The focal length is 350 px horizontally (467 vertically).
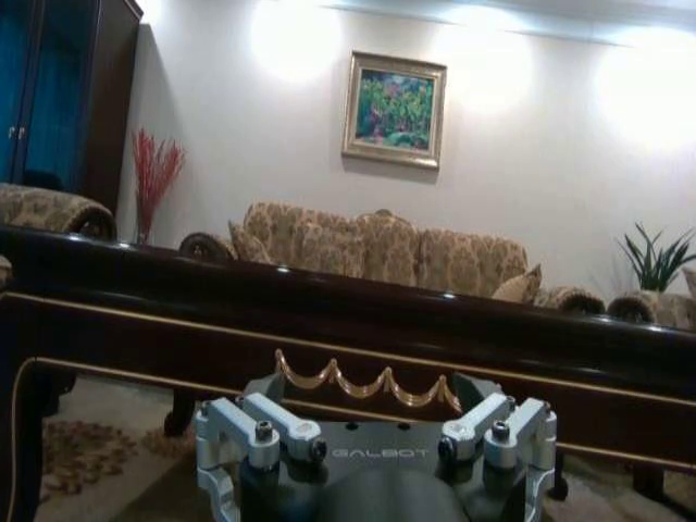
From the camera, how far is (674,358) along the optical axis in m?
0.676

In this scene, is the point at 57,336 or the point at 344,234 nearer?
the point at 57,336

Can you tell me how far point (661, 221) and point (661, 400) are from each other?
2.850 metres

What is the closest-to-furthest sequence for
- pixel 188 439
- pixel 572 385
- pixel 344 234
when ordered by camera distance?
pixel 572 385 → pixel 188 439 → pixel 344 234

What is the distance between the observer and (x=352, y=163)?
9.431 feet

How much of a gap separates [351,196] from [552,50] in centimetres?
190.9

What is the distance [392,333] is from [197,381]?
401 millimetres

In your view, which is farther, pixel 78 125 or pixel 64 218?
pixel 78 125

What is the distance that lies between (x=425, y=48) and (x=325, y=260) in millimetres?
1661

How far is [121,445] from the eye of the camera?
1239mm

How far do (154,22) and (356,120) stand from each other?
184.6cm

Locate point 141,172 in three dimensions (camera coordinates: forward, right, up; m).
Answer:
(2.695, -1.609, 0.539)

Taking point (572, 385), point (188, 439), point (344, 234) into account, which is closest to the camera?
point (572, 385)

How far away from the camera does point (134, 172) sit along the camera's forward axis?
2.919m

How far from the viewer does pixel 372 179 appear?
286.2 centimetres

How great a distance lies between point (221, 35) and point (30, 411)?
111.64 inches

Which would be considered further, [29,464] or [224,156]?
[224,156]

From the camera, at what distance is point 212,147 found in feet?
9.531

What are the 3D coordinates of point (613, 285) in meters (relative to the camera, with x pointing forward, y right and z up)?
(2.759, 2.069, -0.116)

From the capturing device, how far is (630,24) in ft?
9.551

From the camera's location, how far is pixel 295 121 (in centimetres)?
290.8

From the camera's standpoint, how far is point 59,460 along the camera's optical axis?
109.0cm

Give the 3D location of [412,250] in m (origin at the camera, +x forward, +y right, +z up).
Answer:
(2.537, 0.440, 0.083)
